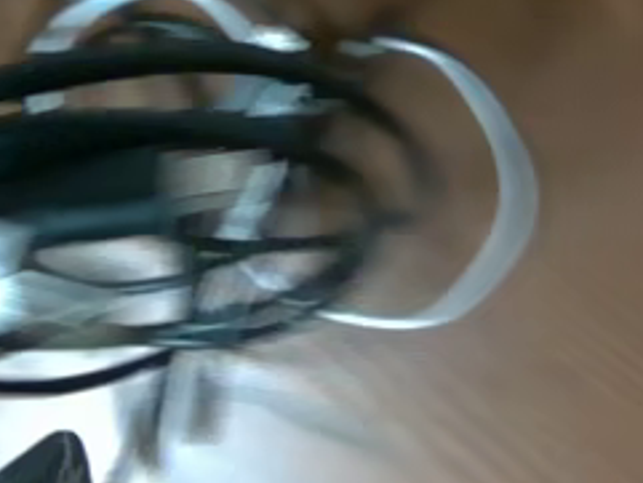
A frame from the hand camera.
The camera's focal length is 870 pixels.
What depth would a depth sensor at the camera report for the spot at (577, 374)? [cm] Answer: 31.3 centimeters
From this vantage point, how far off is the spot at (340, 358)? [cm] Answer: 32.7 centimeters
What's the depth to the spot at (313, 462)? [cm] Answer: 32.9 centimeters
